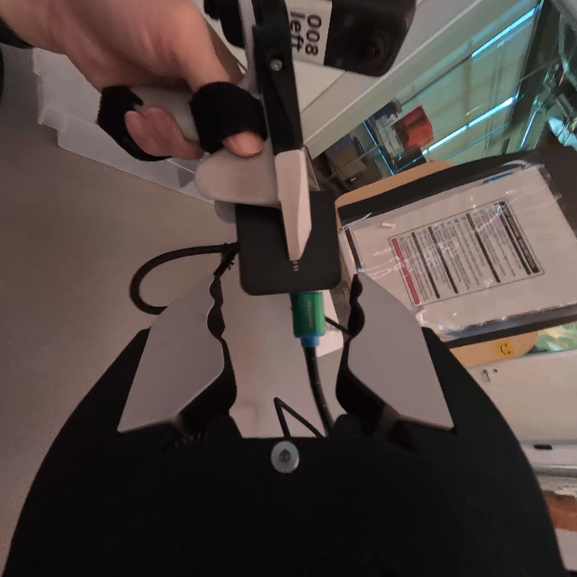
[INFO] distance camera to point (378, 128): 309 cm.
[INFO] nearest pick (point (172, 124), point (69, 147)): Point (172, 124).
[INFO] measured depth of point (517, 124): 454 cm.
